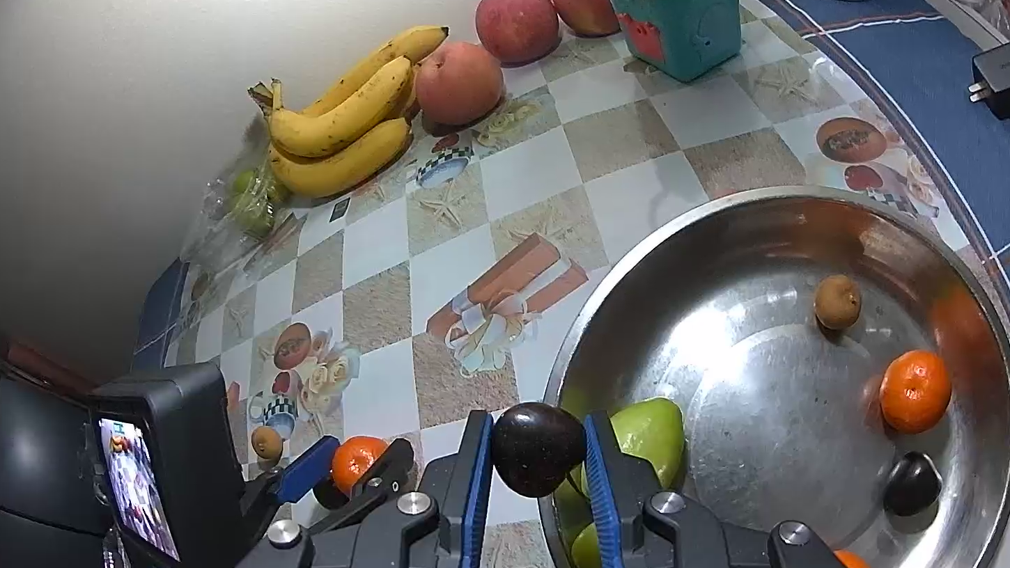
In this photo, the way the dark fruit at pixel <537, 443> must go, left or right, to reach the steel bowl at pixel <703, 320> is right.
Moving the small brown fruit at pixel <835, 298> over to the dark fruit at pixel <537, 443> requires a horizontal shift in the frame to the left.
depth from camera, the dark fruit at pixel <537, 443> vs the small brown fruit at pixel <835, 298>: closer
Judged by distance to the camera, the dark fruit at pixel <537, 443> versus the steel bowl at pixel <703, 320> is closer.
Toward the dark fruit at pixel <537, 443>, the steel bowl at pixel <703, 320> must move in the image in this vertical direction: down.
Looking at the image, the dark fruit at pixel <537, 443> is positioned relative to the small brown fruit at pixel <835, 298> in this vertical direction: down.
